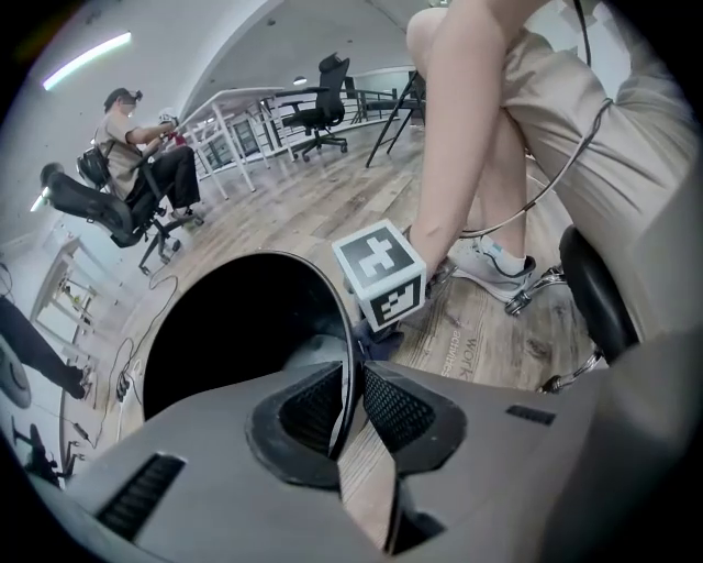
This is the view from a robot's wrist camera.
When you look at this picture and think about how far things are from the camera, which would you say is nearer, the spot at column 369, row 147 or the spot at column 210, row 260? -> spot at column 210, row 260
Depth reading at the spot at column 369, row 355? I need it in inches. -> 10.9
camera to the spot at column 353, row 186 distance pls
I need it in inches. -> 32.1
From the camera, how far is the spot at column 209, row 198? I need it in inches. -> 58.3
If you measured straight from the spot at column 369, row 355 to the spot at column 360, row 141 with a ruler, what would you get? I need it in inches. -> 89.3
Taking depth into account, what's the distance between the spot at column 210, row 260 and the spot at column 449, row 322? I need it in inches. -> 38.6
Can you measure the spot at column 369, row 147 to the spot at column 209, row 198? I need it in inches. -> 74.6
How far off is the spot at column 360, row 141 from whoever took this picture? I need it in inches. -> 64.7
